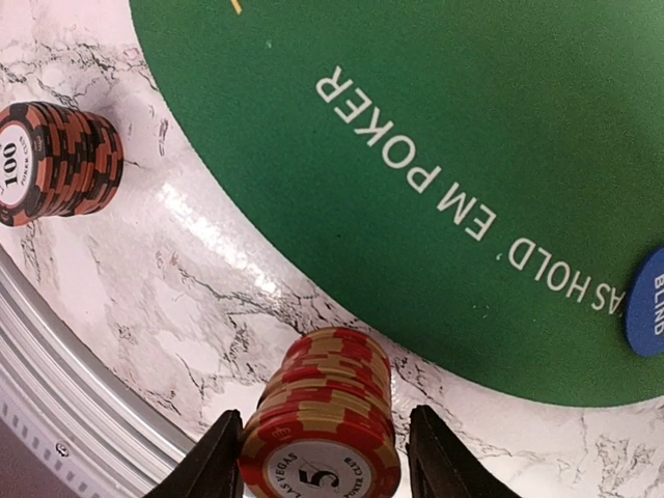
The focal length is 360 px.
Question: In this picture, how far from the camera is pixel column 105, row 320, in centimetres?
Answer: About 12.9 cm

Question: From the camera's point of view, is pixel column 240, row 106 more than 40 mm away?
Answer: Yes

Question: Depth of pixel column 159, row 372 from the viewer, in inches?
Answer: About 5.2 in

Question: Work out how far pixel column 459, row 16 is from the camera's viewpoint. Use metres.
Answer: About 0.094 m

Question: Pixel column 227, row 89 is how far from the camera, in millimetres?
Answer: About 106 mm

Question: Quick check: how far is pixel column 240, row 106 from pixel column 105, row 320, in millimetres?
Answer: About 102 mm

